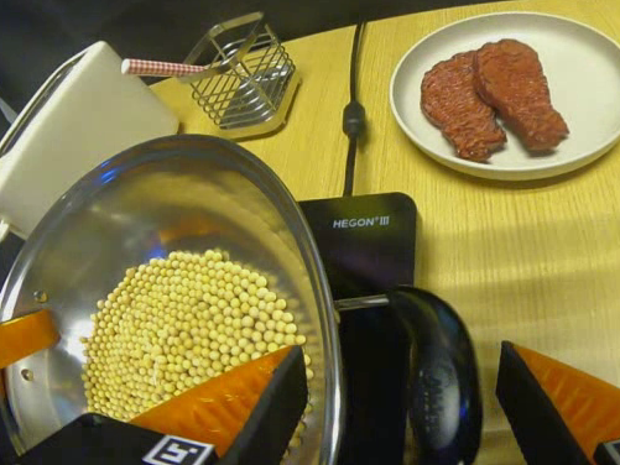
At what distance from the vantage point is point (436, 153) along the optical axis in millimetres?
306

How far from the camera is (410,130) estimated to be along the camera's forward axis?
351 mm

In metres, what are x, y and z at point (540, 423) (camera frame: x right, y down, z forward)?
(0.066, 0.071, 0.096)

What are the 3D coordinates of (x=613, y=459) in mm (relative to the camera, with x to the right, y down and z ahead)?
(63, 64, 57)

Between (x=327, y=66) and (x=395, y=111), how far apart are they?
214mm

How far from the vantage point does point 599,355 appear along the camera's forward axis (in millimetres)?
203

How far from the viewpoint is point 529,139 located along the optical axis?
27.1cm

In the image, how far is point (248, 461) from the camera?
0.304 feet

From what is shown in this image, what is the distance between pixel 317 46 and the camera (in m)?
0.541

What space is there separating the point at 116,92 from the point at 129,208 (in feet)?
0.784

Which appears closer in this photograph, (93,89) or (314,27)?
(93,89)

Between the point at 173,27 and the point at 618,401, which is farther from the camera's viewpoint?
the point at 173,27

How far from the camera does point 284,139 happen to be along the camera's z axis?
18.15 inches

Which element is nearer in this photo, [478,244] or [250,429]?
[250,429]

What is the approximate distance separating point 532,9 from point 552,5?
0.103ft

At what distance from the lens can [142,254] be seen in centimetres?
29.5

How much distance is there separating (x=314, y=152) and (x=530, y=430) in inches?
14.60

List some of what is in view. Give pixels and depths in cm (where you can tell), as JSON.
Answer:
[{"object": "cooktop", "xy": [368, 230]}, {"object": "pot", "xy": [151, 212], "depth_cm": 28.0}, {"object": "black cable", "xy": [352, 108]}]
